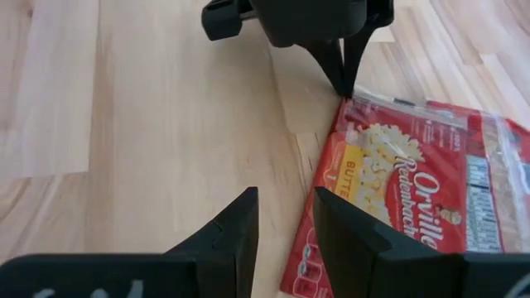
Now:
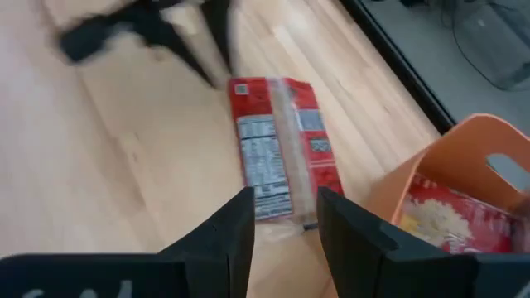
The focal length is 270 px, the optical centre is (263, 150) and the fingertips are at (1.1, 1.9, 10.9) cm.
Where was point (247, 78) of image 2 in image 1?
[454, 105]
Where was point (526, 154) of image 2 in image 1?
out of view
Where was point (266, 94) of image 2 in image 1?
[479, 131]
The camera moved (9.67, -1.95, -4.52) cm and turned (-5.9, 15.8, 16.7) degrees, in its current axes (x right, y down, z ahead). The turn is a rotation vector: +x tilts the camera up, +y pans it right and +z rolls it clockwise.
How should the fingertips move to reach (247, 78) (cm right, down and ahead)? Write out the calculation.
In image 1: (454, 105)
Lens distortion: small
Without the rotation = (454, 105) rotated by (5.9, -15.8, -16.7) degrees = (342, 46)
Parallax in x = 342 - 247 = 95 px
Pixels from centre = 342 - 263 = 79 px
Depth = (focal length * move right - pixels from centre * move ahead) / parallax = (270 * 9.67 - 79 * (-4.52)) / 95 = (2610.9 - (-357.08)) / 95 = 2967.98 / 95 = 31.2 cm
Right of the camera = (x - centre x) * depth / focal length = (247 - 263) * 31.2 / 270 = -1.8 cm
Down from the camera = (y - centre y) * depth / focal length = (78 - 150) * 31.2 / 270 = -8.3 cm
From the fingertips = (right, down, depth) - fingertips = (-1.8, -8.3, 31.2) - (1.1, 1.9, 10.9) = (-2.9, -10.2, 20.3) cm
Is that point where the fingertips would close? no
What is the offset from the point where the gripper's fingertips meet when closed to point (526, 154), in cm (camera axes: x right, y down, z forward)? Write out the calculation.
In image 1: out of view, so can't triangulate
Estimated depth ~ 24.4 cm
Right of the camera ~ 24.1 cm
Down from the camera ~ 0.3 cm
From the fingertips = (right, down, depth) - fingertips = (24.1, 0.3, 24.4) - (1.1, 1.9, 10.9) = (23.0, -1.6, 13.5) cm
Is that point where the fingertips would close? no
